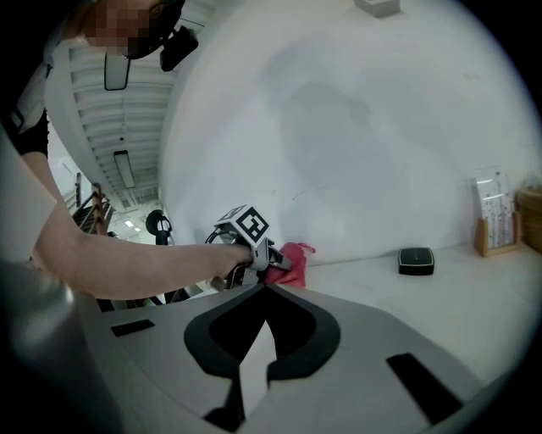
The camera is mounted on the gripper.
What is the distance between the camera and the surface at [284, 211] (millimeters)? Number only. 369
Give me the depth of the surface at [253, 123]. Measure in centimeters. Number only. 35.1
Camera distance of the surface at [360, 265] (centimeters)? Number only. 23.6
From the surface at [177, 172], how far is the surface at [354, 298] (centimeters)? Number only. 145.4
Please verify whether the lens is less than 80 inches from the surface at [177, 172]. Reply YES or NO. YES
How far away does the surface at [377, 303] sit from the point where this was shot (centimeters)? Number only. 13.7
